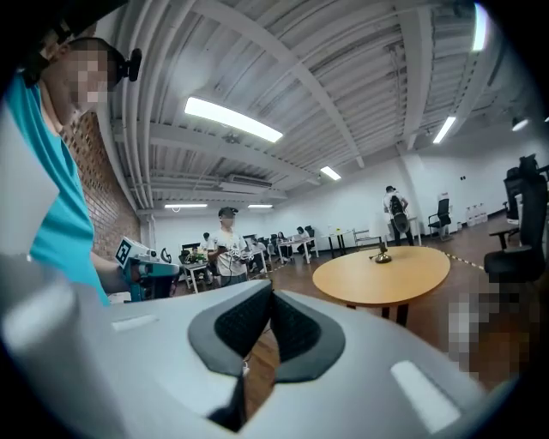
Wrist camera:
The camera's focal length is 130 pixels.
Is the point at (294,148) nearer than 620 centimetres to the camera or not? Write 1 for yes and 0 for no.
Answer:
1
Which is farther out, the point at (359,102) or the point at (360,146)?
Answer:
The point at (360,146)
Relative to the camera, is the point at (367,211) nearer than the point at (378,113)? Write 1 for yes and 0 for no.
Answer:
0
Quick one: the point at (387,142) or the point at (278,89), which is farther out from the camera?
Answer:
The point at (387,142)
